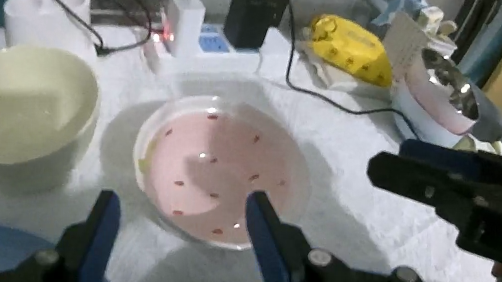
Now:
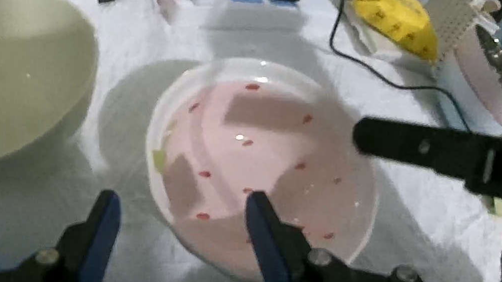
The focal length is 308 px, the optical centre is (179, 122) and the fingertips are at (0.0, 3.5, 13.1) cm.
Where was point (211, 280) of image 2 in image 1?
[187, 261]
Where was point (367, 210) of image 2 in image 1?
[304, 208]
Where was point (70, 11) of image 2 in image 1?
[77, 63]
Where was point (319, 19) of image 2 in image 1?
[278, 61]
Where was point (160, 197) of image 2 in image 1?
[145, 198]
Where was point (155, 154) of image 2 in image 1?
[140, 165]
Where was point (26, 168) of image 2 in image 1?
[45, 175]
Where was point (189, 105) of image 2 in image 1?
[166, 130]
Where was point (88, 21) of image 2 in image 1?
[91, 71]
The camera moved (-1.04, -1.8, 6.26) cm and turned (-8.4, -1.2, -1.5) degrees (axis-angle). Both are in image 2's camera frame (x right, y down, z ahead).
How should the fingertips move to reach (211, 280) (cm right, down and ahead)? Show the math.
Same point in image 1: (187, 261)
Lens distortion: noticeable, but triangulation still works here
With the camera's turn undone = (187, 261) rotated by (8.4, 1.2, 1.5) degrees = (190, 210)
Disparity in y = 210 - 280 = -70 px
Pixels from centre = 210 - 122 = 88 px
Depth = (focal length · move down - pixels from centre · move ahead) / disparity = (308 · (-1.8) - 88 · 6.26) / (-70) = (-554.4 - 550.88) / (-70) = -1105.28 / (-70) = 15.8 cm
Right of the camera ≈ 1.8 cm
Down from the camera ≈ 9.0 cm
Offset = (right, down, depth) - fingertips = (1.8, 9.0, 15.8) - (0.0, 3.5, 13.1) = (1.8, 5.5, 2.7) cm
Between the fingers? no
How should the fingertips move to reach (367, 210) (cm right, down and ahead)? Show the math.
Same point in image 1: (304, 208)
Lens distortion: too large to triangulate
Depth ≈ 12.7 cm
Right of the camera ≈ 9.3 cm
Down from the camera ≈ 4.4 cm
Offset = (right, down, depth) - fingertips = (9.3, 4.4, 12.7) - (0.0, 3.5, 13.1) = (9.3, 0.9, -0.4) cm
Between the fingers? no
